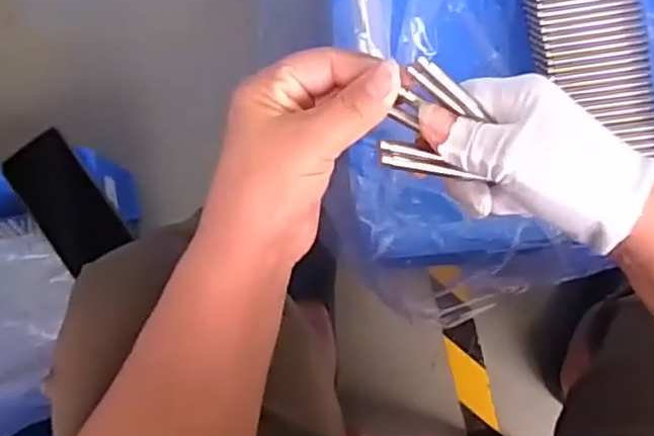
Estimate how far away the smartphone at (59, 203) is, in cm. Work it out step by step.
Edges: (27, 143), (104, 257)
Physical size across the view ≈ 15.0 cm
Size in the image = √((104 − 27)² + (257 − 143)²) = 138 px
Focal length ≈ 670 px
Depth = focal length × physical size ÷ size in the image = 670 × 15.0 ÷ 138 = 72.8 cm
